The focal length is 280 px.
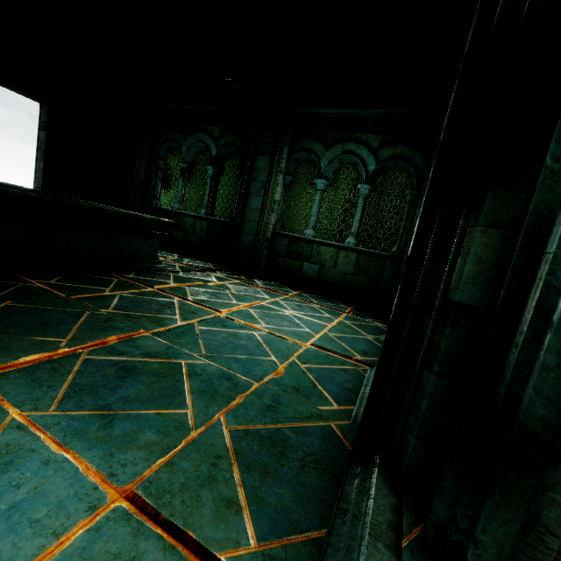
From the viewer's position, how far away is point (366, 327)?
433 centimetres

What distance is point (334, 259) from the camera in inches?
238

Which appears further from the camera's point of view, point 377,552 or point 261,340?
point 261,340

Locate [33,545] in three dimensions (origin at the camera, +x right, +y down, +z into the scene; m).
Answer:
(-0.74, 0.79, 0.84)

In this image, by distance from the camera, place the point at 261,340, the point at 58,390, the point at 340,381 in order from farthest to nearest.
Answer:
the point at 261,340 → the point at 340,381 → the point at 58,390

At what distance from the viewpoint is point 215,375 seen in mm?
2006

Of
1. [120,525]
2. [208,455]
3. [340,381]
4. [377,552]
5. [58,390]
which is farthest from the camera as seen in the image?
[340,381]

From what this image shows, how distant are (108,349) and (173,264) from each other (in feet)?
13.8

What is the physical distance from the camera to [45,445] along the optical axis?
1174mm

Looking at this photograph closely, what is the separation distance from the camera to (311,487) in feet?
3.98

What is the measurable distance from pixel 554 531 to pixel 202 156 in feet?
171

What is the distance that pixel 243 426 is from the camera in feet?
4.93

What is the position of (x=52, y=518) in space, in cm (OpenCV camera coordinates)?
(-75, 78, 92)

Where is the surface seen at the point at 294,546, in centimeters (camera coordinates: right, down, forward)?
(5, 92, 96)

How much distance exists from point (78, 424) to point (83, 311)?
5.02 ft

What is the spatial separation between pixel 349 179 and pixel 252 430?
60.6 feet

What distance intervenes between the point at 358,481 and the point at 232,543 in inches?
23.5

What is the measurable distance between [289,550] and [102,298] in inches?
118

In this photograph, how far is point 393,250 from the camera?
555 centimetres

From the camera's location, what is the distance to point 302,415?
1.72 meters

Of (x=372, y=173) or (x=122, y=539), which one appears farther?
(x=372, y=173)

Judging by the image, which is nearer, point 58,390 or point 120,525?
point 120,525

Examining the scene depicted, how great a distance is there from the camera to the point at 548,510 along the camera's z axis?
68 centimetres
